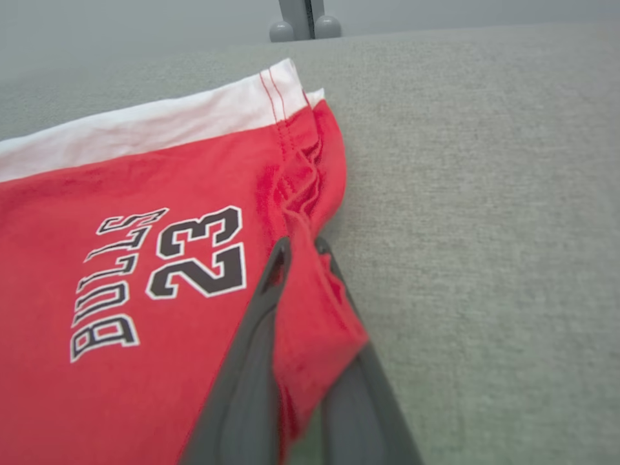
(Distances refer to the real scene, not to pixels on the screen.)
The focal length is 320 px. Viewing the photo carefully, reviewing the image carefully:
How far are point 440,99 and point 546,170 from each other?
61 millimetres

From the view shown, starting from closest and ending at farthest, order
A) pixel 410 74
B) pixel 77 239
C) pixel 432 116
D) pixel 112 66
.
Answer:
pixel 77 239 → pixel 432 116 → pixel 410 74 → pixel 112 66

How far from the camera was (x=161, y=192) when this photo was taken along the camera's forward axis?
0.124 meters

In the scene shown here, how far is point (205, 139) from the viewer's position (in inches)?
5.31

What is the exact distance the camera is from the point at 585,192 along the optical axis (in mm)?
120

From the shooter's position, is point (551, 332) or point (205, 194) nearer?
point (551, 332)

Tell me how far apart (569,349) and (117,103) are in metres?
0.262

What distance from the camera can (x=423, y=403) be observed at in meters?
0.091

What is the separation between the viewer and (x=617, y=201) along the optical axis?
11.5 cm

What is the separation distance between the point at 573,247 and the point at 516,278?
25 millimetres

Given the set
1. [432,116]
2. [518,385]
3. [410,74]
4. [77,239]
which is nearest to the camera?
[518,385]

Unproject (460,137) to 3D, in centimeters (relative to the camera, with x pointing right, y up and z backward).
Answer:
(6.8, 4.4, -14.3)

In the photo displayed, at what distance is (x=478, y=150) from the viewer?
5.39 inches

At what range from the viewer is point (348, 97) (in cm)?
16.9

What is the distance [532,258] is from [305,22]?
48.7 cm

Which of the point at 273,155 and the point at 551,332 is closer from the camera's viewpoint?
the point at 551,332

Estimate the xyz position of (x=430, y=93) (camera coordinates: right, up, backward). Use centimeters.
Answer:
(6.3, 7.3, -16.3)

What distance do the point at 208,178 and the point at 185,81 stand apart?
122 mm

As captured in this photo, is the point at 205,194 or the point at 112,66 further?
the point at 112,66

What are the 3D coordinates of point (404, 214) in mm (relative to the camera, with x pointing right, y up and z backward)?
(37, 7, -124)

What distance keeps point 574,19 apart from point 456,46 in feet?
1.222

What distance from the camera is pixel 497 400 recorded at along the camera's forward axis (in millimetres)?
89

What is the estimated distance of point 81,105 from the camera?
0.685 ft
